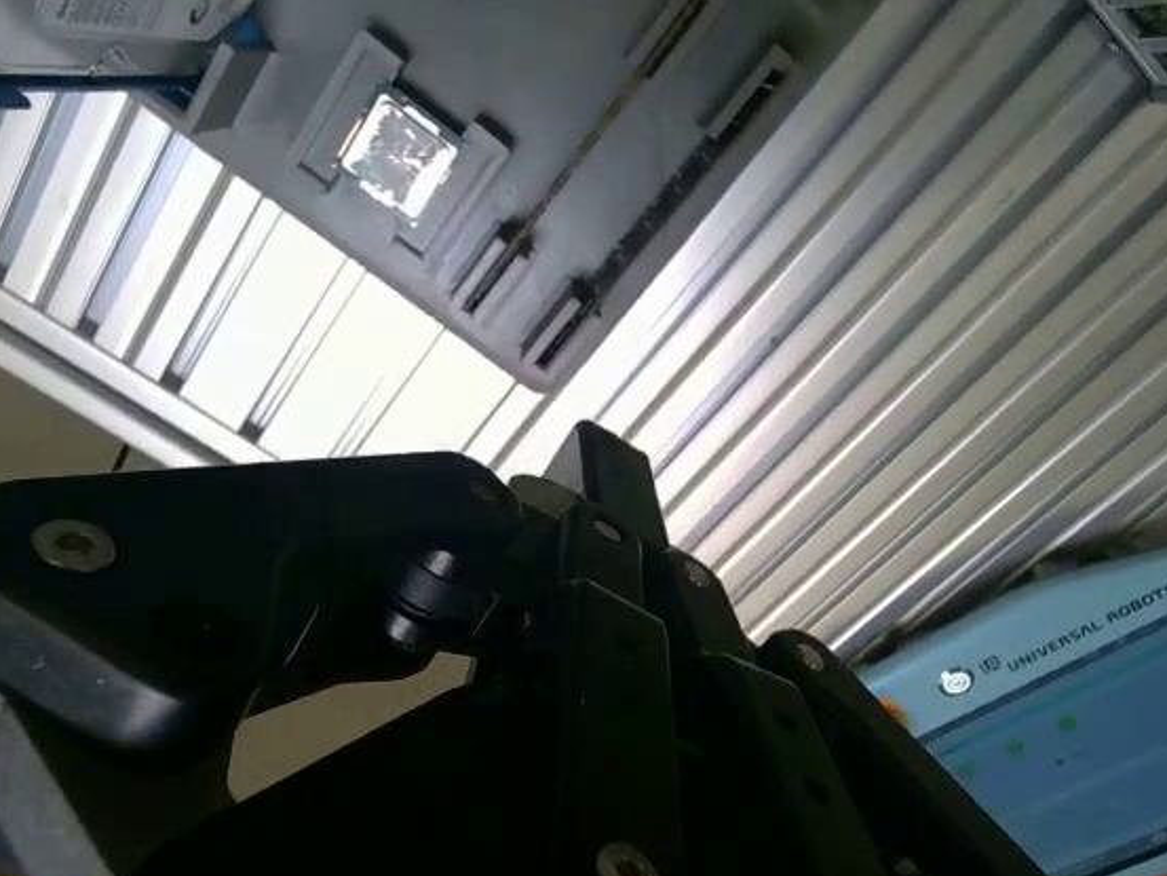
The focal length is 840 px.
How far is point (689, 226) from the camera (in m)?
0.329
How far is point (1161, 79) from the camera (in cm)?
29.5
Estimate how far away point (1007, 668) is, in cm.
39.7
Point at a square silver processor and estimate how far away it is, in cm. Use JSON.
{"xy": [397, 153], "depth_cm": 30.3}
